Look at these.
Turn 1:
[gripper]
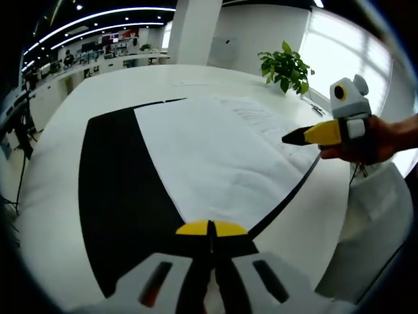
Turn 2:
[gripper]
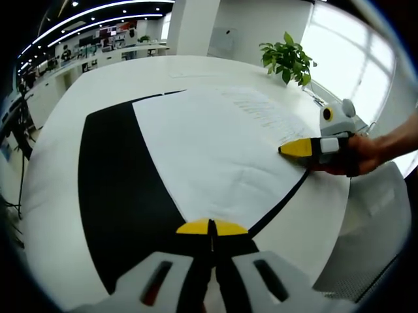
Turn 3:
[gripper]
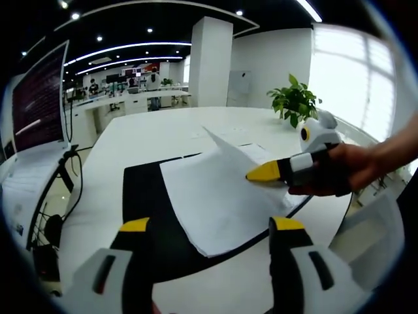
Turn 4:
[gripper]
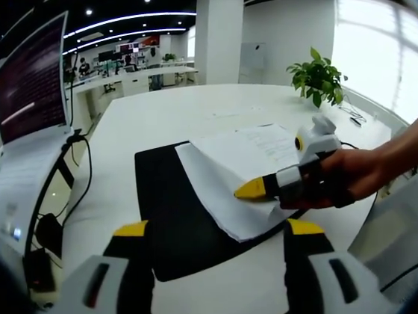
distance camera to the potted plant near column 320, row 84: 67 cm
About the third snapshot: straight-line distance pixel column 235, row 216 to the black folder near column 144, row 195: 20 cm
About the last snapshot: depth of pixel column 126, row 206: 26 cm
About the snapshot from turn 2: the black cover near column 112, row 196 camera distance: 12 cm
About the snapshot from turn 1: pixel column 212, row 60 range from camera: 295 cm
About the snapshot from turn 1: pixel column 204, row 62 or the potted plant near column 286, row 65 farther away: Pixel column 204, row 62
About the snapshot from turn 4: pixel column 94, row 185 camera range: 29 cm
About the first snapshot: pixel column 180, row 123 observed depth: 23 cm
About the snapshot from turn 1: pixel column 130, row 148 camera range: 17 cm
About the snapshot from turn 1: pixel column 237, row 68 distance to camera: 259 cm
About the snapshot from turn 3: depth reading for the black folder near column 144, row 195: 27 cm
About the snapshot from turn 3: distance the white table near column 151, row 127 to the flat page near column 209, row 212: 56 cm
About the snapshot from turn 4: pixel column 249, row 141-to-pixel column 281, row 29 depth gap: 160 cm
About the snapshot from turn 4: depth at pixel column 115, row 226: 22 cm
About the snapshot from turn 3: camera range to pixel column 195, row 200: 28 cm
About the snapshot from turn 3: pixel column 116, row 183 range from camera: 29 cm
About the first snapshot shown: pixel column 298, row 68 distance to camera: 62 cm
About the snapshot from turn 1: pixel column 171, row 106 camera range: 28 cm
